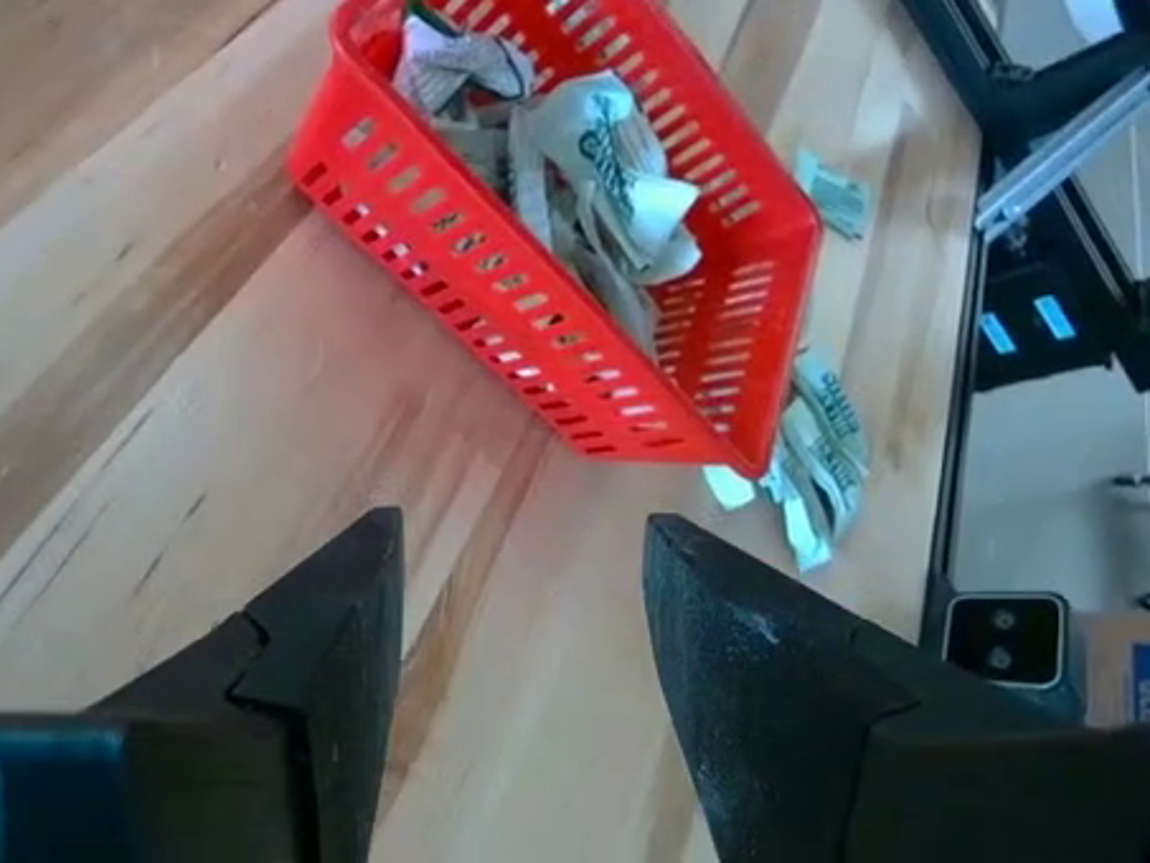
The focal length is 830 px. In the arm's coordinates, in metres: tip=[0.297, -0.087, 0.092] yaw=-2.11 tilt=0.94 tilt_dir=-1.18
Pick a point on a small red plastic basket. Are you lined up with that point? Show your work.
Small red plastic basket: pixel (684, 407)
Spot straight below the gripper: (230, 623)
Error right in the image ≈ 0.086 m
Error up in the image ≈ 0.053 m
Image right, in the arm's axes = (cos(yaw), sin(yaw)) = (cos(-2.11), sin(-2.11)) = (-0.513, -0.858)
Image up, in the arm's axes = (-sin(yaw), cos(yaw)) = (0.858, -0.513)
Move = error right * image right + error up * image up = 0.086 * (-0.513, -0.858) + 0.053 * (0.858, -0.513) = (0.001, -0.101) m
New position = tip + move = (0.297, -0.087) + (0.001, -0.101) = (0.298, -0.188) m
Distance to move = sqrt(0.001^2 + (-0.101)^2) = 0.101 m
Lined up (within 0.02 m)? 0.101 >= 0.02, so no
